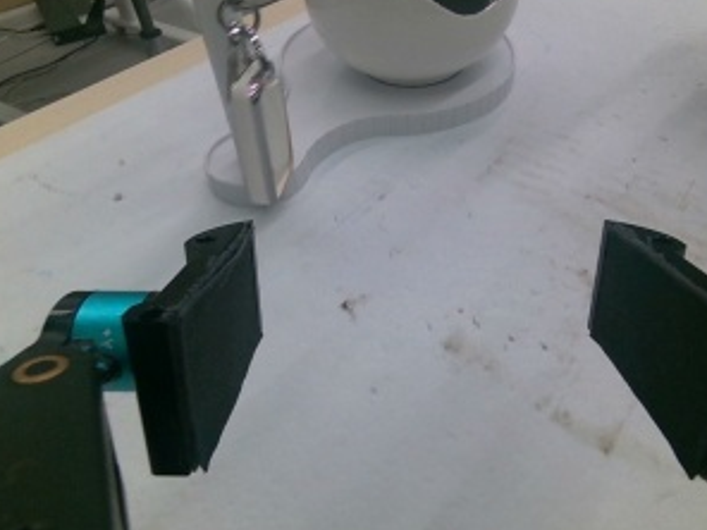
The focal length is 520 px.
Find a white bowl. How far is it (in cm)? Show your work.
Pixel: (412, 25)
Opposite edges: (316, 25), (507, 25)
Apparent size = 507 - 316 = 191 px
True size ≈ 11.2 cm
Depth = focal length * true size / apparent size = 520 * 11.2 / 191 = 30.5 cm
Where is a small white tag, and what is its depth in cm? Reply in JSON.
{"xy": [261, 132], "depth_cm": 25.3}
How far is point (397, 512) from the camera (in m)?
0.18
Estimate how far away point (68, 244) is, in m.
0.27
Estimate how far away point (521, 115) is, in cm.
33.6
